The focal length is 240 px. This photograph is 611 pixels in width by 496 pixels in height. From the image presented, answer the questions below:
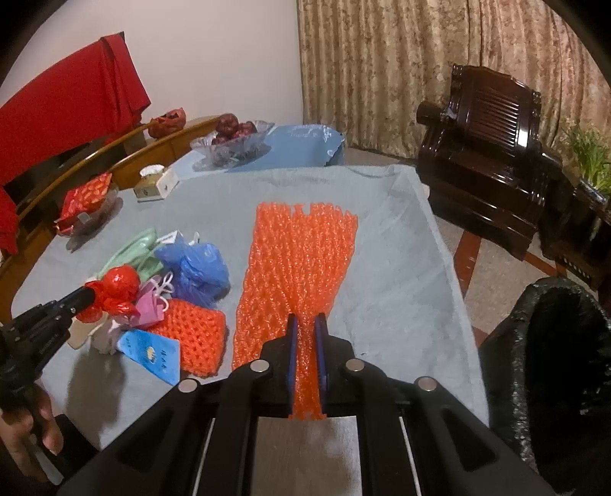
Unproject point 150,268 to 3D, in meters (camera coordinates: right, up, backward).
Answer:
(-0.202, -0.010, -0.257)

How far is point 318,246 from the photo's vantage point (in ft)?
0.46

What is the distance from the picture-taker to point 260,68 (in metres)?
1.60

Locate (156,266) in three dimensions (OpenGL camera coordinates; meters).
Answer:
(-0.191, -0.008, -0.257)

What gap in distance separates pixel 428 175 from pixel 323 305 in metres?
1.27

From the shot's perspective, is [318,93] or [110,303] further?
[318,93]

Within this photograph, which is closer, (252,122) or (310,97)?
(252,122)

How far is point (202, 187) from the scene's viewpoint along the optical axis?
0.52m

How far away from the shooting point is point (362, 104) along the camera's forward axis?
181.0 cm

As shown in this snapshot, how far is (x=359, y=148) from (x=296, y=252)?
2354 mm

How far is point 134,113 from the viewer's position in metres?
0.83

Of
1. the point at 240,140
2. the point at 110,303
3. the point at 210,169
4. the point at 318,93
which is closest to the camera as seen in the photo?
the point at 110,303

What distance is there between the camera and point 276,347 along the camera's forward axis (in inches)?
3.67

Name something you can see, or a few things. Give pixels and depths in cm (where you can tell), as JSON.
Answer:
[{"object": "long orange foam net sheet", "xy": [302, 255]}, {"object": "dark wooden armchair", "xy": [493, 152], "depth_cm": 108.2}, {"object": "black trash bag", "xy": [554, 363]}, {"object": "red plastic bag", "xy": [118, 284], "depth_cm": 18.8}]

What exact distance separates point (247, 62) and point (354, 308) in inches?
88.48

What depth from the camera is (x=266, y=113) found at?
6.315 ft

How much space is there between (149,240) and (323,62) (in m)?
2.44

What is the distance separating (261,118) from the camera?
191.7cm
